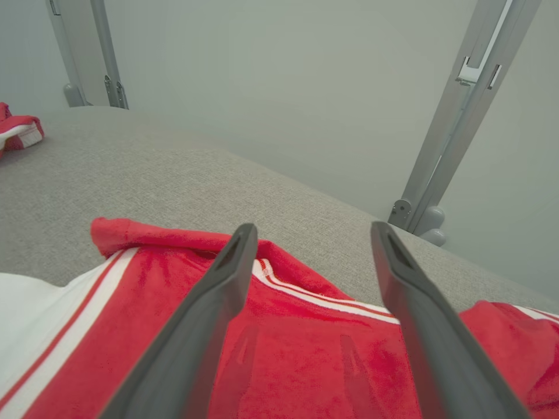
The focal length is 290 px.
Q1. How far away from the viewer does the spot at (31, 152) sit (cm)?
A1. 35.4 cm.

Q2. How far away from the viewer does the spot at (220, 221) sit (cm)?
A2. 27.7 cm.

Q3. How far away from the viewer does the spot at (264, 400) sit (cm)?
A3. 14.4 cm.

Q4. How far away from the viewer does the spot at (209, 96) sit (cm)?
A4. 75.0 cm.

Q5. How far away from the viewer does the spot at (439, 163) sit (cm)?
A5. 49.8 cm.

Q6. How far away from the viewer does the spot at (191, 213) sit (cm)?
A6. 28.2 cm.

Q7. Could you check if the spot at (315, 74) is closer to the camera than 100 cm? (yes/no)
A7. Yes.

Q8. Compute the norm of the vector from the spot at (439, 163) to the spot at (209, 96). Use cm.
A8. 57.1 cm.

